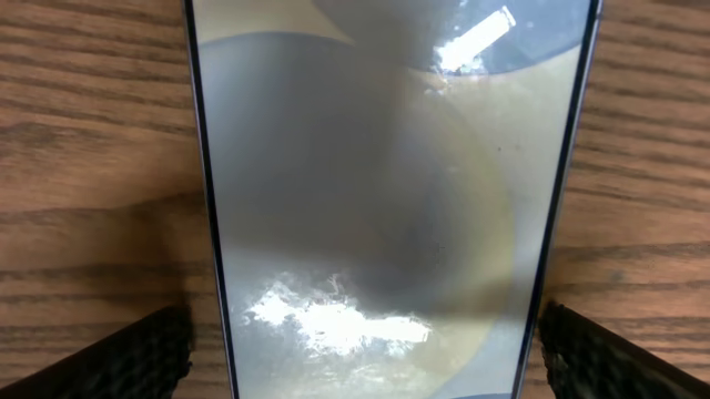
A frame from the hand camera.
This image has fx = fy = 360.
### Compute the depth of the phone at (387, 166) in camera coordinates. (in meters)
0.080

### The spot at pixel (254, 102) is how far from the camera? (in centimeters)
7.6

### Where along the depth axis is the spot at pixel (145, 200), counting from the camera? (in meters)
0.085

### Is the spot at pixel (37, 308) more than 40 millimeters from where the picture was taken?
Yes.

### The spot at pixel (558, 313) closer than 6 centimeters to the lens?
No.

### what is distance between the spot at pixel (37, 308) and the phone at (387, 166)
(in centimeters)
10.1

